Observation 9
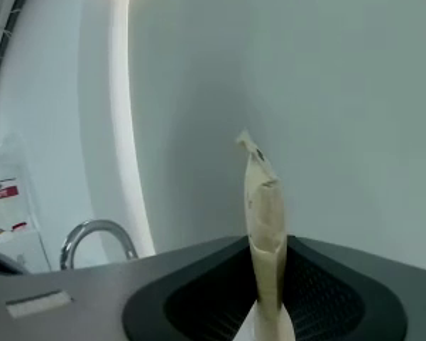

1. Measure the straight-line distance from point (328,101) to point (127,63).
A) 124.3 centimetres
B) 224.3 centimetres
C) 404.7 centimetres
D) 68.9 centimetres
D) 68.9 centimetres
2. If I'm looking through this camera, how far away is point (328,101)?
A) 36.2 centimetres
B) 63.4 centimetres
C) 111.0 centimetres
A) 36.2 centimetres
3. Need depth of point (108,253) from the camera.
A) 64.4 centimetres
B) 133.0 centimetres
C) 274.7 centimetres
A) 64.4 centimetres
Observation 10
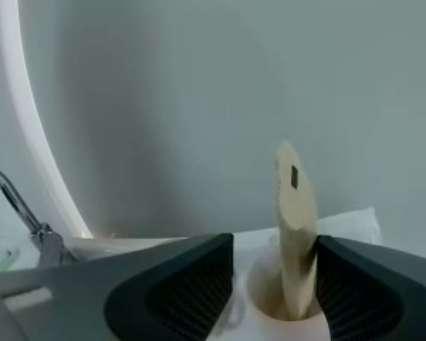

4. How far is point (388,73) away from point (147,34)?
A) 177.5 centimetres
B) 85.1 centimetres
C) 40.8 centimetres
C) 40.8 centimetres
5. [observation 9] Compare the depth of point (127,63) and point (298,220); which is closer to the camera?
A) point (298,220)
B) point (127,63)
A) point (298,220)
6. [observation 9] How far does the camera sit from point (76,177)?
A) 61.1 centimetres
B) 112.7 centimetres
A) 61.1 centimetres
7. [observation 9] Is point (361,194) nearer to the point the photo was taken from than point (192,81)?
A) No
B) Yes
B) Yes
